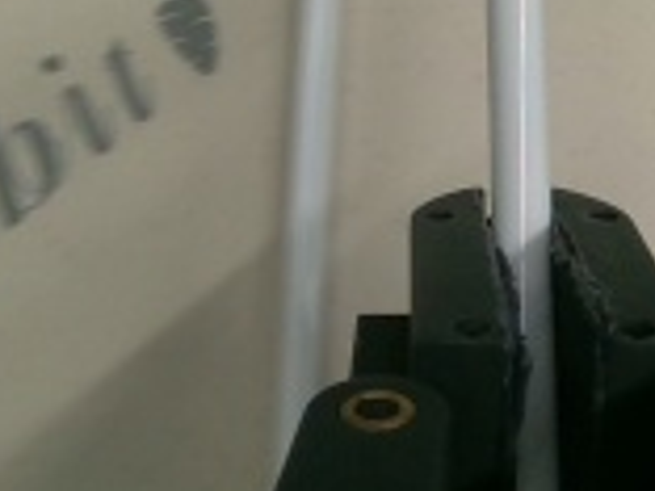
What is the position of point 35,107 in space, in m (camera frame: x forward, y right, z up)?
(0.139, -0.043, 0.021)

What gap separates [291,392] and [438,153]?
0.144 ft

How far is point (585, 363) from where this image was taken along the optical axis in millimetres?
77

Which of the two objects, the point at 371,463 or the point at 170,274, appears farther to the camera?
the point at 170,274

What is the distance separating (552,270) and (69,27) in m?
0.089

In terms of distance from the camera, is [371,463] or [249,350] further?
[249,350]

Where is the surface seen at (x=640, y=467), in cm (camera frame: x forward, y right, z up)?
(7.6, 2.7, -1.9)

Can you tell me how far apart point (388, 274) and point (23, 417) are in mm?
53

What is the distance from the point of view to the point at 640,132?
0.147m

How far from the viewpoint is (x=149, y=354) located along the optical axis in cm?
12.9

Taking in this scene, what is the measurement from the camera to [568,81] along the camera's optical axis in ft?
0.488

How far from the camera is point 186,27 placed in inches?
5.73

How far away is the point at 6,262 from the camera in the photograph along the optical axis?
0.132m

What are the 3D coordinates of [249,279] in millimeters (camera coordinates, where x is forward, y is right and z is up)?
(134, -11, -5)

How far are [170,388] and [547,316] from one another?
5.9cm

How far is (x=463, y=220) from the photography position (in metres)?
0.095

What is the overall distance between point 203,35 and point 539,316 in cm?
8.0

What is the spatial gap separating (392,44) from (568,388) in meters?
0.081

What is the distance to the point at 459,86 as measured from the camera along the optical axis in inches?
5.78

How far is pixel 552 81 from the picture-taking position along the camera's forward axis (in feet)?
0.487
